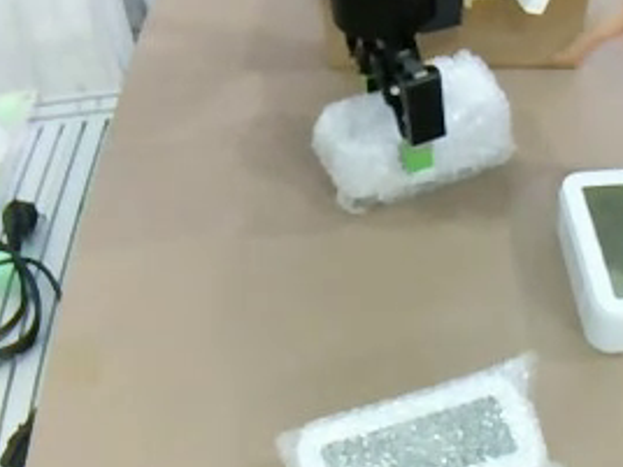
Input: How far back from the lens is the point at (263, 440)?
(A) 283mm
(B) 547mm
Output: (B)
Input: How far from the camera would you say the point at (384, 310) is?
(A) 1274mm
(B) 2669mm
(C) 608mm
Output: (C)
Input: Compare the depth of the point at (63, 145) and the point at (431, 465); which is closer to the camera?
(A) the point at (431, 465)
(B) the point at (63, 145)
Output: (A)
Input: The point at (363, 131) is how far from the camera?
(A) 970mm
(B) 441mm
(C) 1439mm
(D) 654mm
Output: (D)
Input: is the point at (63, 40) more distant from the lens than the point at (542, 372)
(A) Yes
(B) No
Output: (A)
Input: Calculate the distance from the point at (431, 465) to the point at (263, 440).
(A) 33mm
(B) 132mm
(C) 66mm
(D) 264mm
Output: (B)
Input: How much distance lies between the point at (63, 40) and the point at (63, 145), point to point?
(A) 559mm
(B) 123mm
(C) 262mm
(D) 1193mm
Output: (D)
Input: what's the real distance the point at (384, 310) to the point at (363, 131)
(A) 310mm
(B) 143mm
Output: (B)
